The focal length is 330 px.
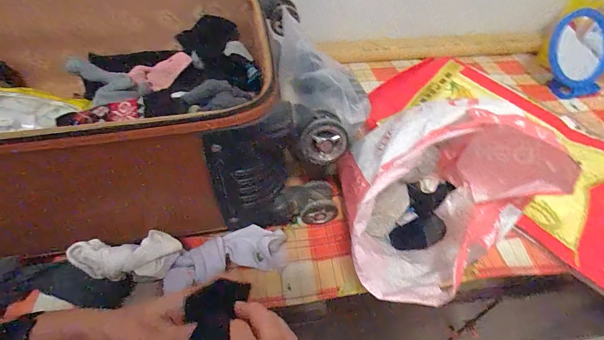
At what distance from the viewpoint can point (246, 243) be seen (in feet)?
1.417

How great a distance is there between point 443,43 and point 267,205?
2.073 ft

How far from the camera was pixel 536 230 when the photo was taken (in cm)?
47.5

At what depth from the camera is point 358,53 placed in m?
0.777

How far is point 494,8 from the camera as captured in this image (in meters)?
0.783

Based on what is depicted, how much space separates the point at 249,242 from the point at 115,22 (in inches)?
18.44

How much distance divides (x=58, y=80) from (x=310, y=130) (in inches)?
22.85

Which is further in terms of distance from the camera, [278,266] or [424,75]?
[424,75]

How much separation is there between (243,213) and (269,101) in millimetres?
167

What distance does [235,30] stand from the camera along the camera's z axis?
2.000ft

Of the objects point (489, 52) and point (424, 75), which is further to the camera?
point (489, 52)

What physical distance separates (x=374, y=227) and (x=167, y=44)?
0.509 meters

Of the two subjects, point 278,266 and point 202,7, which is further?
point 202,7

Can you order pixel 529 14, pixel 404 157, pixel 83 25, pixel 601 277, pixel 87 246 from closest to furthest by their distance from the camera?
pixel 404 157 < pixel 87 246 < pixel 601 277 < pixel 83 25 < pixel 529 14

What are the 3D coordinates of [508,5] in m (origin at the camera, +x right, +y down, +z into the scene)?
(0.482, -0.385, 0.772)

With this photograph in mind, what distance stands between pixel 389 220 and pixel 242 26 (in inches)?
17.19

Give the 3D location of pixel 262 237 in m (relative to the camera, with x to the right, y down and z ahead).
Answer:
(-0.052, 0.090, 0.437)

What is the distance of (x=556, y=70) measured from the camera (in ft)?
2.248

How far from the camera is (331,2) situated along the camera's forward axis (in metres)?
0.773

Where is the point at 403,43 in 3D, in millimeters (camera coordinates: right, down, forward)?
(243, -305, 794)

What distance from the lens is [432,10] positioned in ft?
2.627

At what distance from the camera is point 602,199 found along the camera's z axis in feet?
1.599

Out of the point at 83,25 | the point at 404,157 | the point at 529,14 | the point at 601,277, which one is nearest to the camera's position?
the point at 404,157
